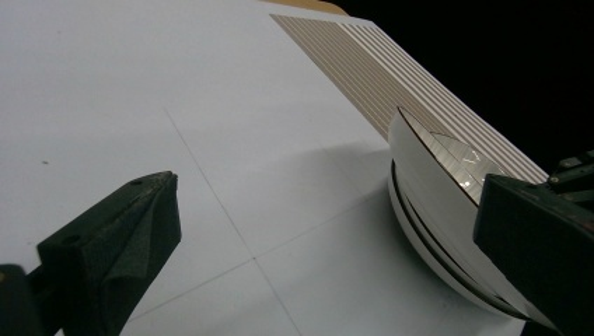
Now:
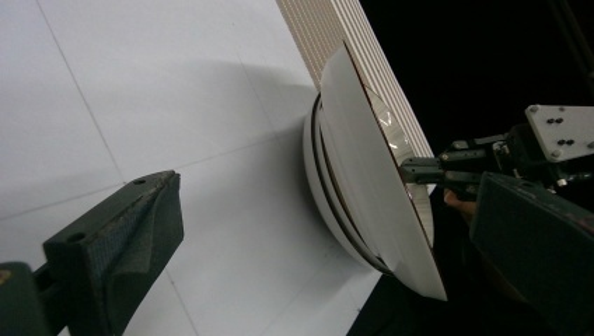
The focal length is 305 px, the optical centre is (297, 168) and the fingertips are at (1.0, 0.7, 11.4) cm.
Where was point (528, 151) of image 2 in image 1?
out of view
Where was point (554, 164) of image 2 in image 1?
out of view
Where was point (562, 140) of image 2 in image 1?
out of view
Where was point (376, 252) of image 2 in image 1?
[491, 290]
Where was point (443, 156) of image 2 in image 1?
[552, 179]
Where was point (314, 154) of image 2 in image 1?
[402, 207]
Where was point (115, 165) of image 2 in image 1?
[246, 246]
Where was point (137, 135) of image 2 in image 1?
[256, 221]
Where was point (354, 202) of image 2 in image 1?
[448, 240]
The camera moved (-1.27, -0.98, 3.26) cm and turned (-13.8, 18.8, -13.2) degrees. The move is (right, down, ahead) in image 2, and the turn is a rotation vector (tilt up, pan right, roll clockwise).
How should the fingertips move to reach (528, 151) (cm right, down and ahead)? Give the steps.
Match in image 1: out of view, so can't triangulate
Depth ≈ 25.3 cm
Right of the camera ≈ 19.4 cm
Down from the camera ≈ -1.4 cm
Offset = (right, down, depth) - fingertips = (19.4, -1.4, 25.3) - (1.0, 0.7, 11.4) = (18.4, -2.1, 13.9) cm
Between the fingers? no
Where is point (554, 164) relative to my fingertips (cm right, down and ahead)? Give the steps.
Match in image 1: out of view, so can't triangulate
Depth ≈ 24.2 cm
Right of the camera ≈ 20.6 cm
Down from the camera ≈ -0.3 cm
Offset = (right, down, depth) - fingertips = (20.6, -0.3, 24.2) - (1.0, 0.7, 11.4) = (19.6, -1.0, 12.8) cm
Between the fingers? no
